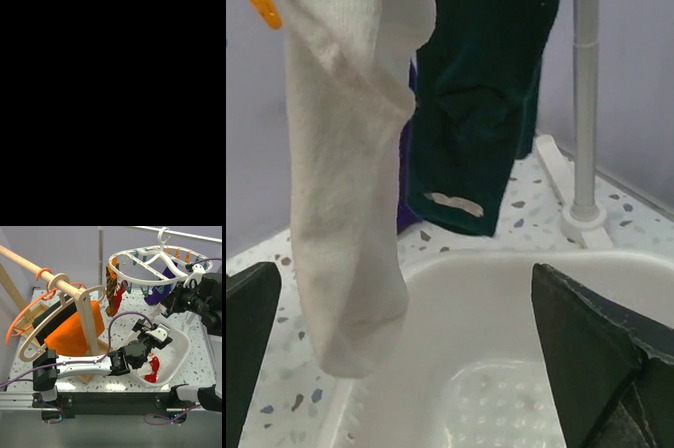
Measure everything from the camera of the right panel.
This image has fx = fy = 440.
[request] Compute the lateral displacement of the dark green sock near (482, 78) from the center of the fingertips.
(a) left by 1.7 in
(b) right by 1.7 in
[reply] b
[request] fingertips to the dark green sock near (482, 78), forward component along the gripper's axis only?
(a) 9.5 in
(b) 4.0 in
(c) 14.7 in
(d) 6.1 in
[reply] d
